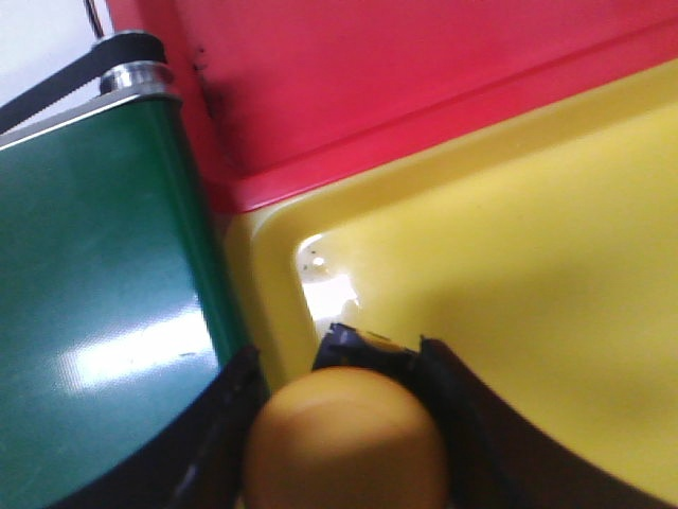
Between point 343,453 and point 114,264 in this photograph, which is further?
point 114,264

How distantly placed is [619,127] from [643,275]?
0.221 ft

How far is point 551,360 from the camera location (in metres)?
0.233

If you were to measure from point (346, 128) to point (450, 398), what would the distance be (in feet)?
0.592

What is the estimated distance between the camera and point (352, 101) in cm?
25.1

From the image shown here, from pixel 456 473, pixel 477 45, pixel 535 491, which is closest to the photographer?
pixel 535 491

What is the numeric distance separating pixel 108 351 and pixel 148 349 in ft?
0.047

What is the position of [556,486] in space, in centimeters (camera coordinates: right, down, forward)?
(2.6, 2.9, 6.3)

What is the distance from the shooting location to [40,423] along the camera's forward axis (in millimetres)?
180

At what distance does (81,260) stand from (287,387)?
0.120 meters

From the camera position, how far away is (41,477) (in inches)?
6.99

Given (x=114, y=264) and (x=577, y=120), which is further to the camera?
(x=577, y=120)

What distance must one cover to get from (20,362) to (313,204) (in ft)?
0.400

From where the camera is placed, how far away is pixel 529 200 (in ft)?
0.786

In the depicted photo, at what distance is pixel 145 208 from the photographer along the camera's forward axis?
0.602 feet

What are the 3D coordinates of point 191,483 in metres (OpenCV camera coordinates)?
(-0.018, 0.030, 0.066)

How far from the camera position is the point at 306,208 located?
225mm

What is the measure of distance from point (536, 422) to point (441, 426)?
161 mm

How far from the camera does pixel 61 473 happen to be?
0.177m

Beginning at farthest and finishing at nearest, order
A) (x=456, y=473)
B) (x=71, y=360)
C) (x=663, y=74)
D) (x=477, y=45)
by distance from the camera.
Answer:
(x=477, y=45), (x=663, y=74), (x=71, y=360), (x=456, y=473)

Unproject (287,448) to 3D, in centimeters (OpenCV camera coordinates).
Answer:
(-0.8, 3.5, 8.9)

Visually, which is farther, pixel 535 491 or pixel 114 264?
pixel 114 264

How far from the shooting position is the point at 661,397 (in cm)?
22.7
